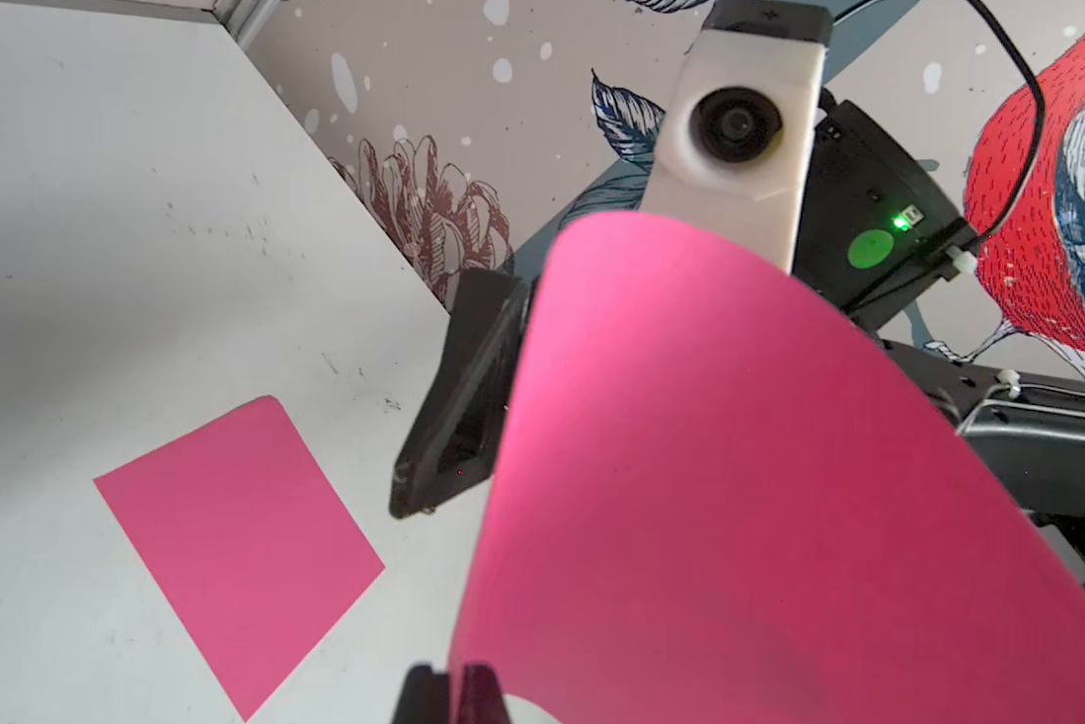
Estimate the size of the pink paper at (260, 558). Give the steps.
Actual span: about 14.4 cm
Endpoints: (183, 437), (315, 646)
Span in pixels = sqrt((315 - 183)^2 + (646 - 437)^2) = 247 px
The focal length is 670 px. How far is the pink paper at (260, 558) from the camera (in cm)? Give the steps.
Distance from the camera = focal length * actual span / span in pixels = 670 * 14.4 / 247 = 39.1 cm
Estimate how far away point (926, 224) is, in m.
0.213
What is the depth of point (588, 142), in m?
0.726
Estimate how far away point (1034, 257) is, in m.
0.615
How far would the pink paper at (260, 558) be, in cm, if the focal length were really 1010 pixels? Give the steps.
Distance from the camera = focal length * actual span / span in pixels = 1010 * 14.4 / 247 = 58.9 cm
